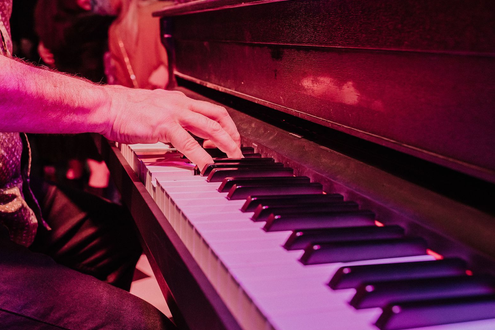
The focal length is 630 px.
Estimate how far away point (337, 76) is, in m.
0.56
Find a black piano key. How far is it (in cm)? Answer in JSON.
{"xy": [395, 272], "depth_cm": 41.9}
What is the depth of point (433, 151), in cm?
47.8
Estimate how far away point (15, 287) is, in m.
0.55
